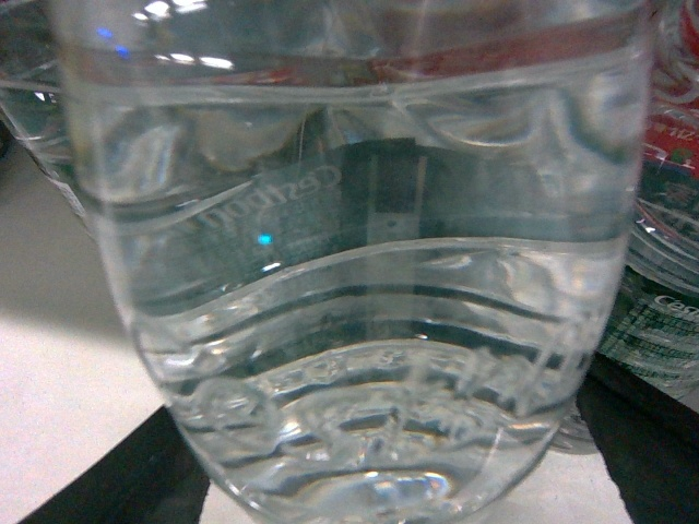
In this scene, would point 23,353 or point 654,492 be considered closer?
point 654,492

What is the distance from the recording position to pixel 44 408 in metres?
0.207

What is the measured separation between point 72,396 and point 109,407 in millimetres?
21

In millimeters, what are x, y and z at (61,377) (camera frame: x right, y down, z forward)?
(-149, 53, 217)

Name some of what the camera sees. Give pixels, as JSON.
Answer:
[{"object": "water", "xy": [360, 307]}]

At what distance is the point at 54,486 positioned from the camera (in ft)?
0.606

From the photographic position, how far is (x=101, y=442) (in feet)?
0.641

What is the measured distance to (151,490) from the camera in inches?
2.76

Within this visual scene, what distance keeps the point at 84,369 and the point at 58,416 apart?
0.079ft

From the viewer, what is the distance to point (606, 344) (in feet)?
0.340

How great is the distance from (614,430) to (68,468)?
213 mm

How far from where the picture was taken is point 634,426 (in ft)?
0.248

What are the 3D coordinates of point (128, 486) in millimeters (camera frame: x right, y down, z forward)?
(-35, 33, 66)

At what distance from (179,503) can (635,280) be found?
0.101 meters

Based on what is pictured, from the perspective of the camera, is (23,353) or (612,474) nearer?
(612,474)

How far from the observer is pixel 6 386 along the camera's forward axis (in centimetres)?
21.5

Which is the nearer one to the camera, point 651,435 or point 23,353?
point 651,435

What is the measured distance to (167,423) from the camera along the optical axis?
0.080 meters
